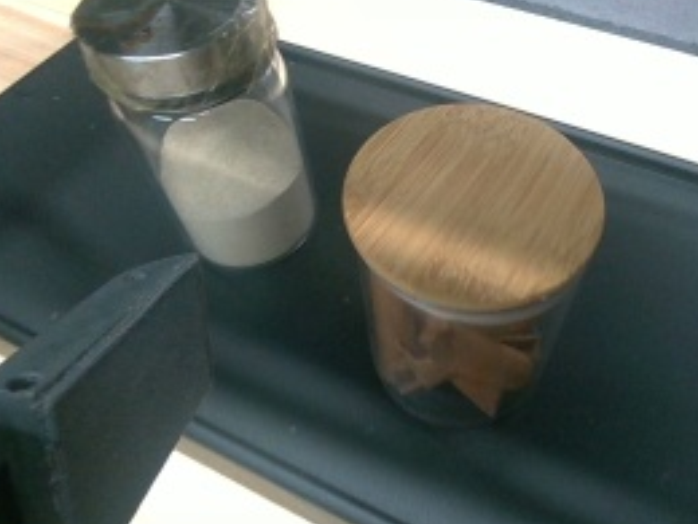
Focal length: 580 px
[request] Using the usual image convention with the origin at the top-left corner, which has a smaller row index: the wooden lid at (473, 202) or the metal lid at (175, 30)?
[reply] the metal lid
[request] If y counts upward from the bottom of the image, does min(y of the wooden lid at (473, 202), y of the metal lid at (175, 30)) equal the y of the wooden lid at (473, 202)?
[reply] yes
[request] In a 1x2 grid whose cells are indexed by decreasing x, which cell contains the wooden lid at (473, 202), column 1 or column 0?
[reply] column 0
